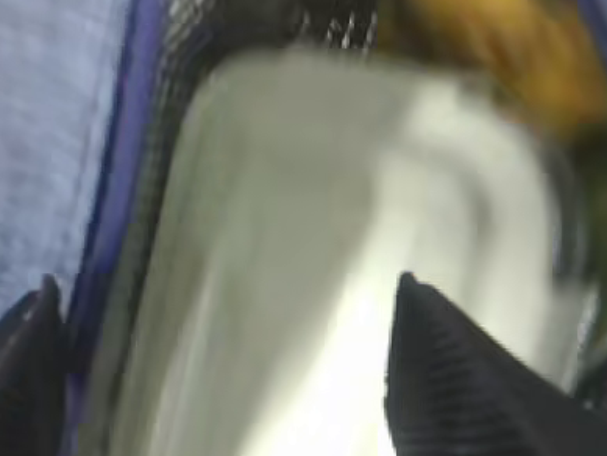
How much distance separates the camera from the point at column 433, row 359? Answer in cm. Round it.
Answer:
10cm
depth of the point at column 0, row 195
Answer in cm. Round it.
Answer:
13cm
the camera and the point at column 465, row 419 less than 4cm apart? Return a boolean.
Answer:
false
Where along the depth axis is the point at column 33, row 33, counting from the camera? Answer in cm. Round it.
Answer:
12cm
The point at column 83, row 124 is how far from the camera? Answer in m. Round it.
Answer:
0.13m
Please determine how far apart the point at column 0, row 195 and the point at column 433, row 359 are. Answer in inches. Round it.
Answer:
3in
